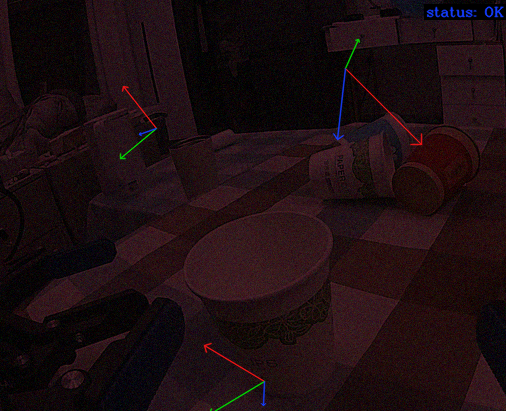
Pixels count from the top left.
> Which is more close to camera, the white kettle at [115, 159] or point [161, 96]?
The white kettle at [115, 159].
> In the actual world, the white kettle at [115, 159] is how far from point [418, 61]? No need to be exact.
1922 millimeters.
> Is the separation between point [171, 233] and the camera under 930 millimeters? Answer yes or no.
Yes.
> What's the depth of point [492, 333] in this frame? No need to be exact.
82 millimeters.
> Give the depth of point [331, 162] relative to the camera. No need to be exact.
358 millimeters.
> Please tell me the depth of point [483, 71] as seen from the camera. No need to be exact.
1378 millimeters.
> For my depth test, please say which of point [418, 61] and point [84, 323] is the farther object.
Point [418, 61].
